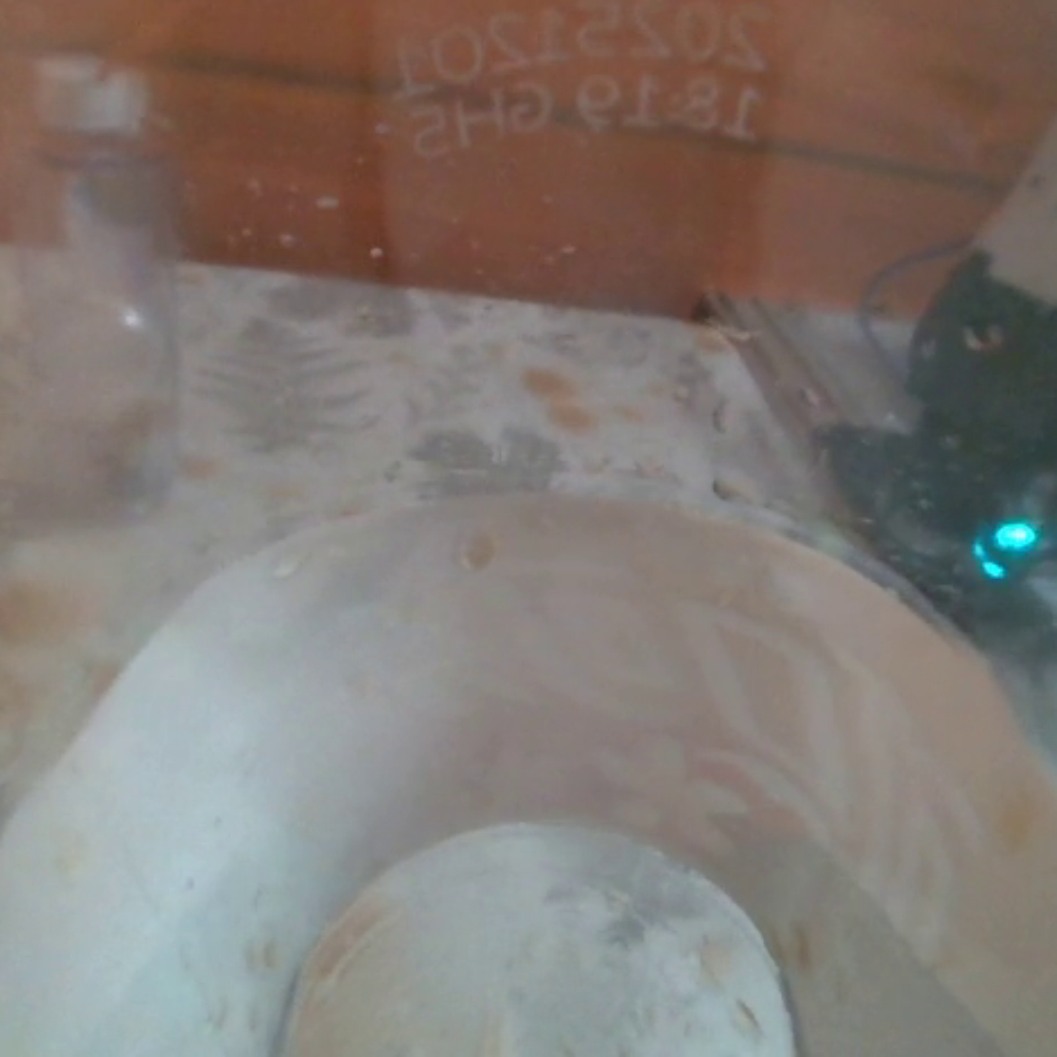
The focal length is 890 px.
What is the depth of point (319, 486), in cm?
42.8
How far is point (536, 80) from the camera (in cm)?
61.1
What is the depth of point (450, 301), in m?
0.627
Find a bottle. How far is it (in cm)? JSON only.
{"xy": [100, 242], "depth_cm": 31.9}
